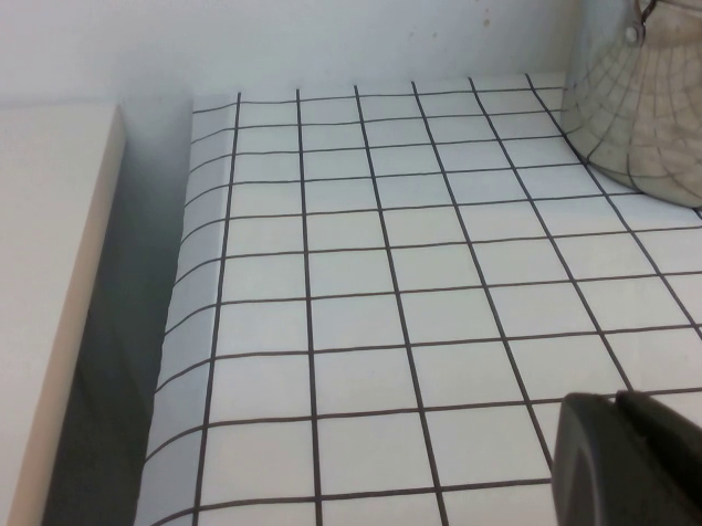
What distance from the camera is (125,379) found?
764mm

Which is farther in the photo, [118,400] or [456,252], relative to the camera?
[118,400]

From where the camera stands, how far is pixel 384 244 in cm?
41.4

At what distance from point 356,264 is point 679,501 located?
0.33m

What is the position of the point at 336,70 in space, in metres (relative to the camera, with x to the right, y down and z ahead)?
(-0.012, -0.167, 0.583)

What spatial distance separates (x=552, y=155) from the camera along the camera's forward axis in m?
0.49

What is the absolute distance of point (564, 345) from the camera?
1.124 feet

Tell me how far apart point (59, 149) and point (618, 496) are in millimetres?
532

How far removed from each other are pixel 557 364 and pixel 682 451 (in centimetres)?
25.2

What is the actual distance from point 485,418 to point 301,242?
6.57 inches

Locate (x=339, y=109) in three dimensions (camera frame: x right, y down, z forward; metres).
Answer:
(-0.009, -0.128, 0.558)

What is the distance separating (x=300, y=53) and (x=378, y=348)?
32.3cm

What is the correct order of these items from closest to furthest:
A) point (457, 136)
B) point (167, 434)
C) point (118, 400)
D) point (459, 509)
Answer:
1. point (459, 509)
2. point (167, 434)
3. point (457, 136)
4. point (118, 400)

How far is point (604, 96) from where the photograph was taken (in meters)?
0.45

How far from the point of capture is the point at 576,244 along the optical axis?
40.7 centimetres

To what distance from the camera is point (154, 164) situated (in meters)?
0.63

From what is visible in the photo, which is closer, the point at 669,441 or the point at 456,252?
the point at 669,441

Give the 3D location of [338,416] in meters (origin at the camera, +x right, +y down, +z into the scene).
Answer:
(-0.006, 0.072, 0.311)

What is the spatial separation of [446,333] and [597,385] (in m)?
0.08

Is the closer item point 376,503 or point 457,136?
point 376,503

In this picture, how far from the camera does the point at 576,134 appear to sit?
0.49 meters

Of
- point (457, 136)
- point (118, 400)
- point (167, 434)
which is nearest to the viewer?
point (167, 434)

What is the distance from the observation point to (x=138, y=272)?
0.71m
